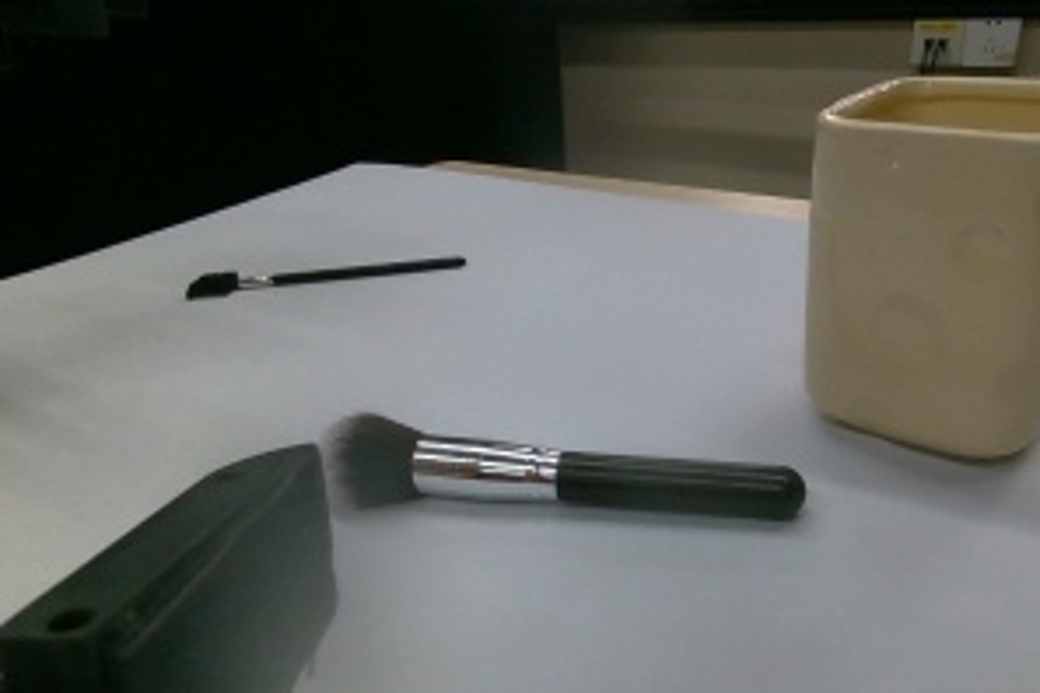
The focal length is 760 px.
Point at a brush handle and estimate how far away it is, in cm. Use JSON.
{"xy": [716, 488], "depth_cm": 24.0}
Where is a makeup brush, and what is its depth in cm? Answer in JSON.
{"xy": [397, 463], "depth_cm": 25.6}
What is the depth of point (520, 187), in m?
0.588
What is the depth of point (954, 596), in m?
0.209
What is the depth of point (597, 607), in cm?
21.7
